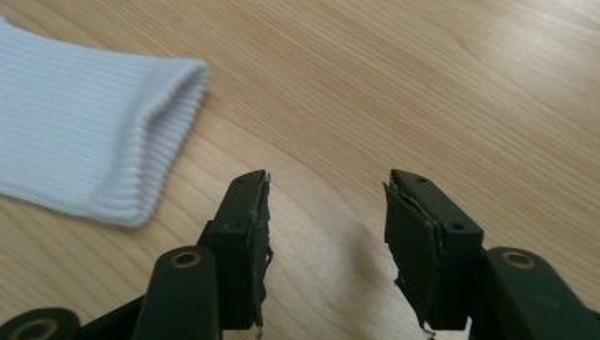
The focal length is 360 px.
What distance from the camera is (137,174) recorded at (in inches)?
4.75

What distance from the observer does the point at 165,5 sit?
0.174m

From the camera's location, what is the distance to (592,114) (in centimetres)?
15.7

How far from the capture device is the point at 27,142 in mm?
134

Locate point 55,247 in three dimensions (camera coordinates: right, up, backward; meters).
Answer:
(-0.086, -0.027, -0.124)

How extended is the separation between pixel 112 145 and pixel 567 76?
0.651ft

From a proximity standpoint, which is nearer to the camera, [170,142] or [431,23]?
[170,142]

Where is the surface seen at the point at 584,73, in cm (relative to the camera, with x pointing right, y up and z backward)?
(13.2, 4.5, -16.7)

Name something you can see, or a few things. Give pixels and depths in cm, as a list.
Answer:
- sock (73, 147): 13.4 cm

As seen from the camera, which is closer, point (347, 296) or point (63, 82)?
point (347, 296)

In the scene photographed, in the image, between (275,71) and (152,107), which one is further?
(275,71)

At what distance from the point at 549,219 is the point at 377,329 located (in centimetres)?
8.0

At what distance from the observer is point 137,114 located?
12.5cm

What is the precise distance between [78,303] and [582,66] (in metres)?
0.232

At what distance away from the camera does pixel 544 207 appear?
0.451 ft

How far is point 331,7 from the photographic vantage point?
0.178 m

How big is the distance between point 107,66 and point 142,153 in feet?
0.176

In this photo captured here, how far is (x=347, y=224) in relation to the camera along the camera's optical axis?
5.18 inches
